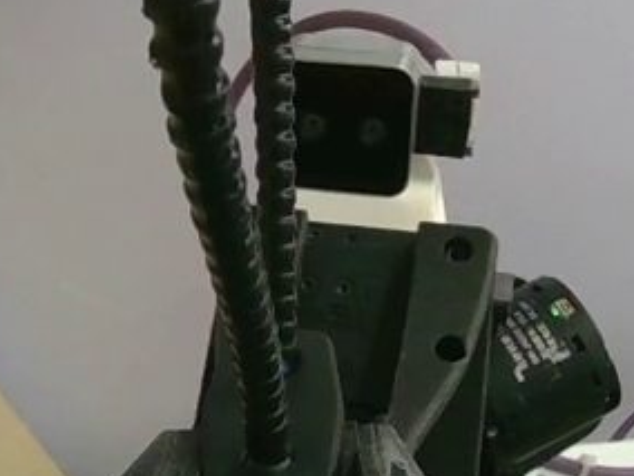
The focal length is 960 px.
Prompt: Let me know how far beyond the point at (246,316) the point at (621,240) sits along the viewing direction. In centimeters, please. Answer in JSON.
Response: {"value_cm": 64.8}

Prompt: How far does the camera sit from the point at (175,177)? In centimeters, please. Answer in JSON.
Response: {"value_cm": 76.4}

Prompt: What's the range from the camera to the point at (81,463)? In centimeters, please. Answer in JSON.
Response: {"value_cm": 78.8}

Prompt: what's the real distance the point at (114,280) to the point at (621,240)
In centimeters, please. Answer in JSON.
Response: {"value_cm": 40.6}

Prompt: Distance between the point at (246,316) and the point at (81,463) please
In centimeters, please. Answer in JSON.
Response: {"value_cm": 72.7}

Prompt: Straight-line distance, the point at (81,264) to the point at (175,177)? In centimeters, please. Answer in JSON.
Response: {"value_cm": 10.4}

